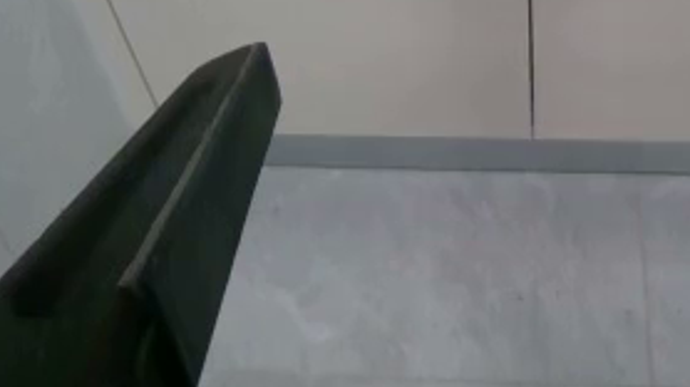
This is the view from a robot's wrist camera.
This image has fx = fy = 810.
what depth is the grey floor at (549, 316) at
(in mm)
The depth of the grey floor at (549, 316) is 886 mm.

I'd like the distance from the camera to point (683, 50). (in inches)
The range from the camera to point (683, 50) is 29.8 in.

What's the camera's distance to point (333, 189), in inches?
The camera sees point (333, 189) at a depth of 41.2 in.

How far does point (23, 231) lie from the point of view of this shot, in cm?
Point (23, 231) is at a depth of 81.0 cm.

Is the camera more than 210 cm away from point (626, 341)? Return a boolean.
false

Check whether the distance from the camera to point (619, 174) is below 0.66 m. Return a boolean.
false

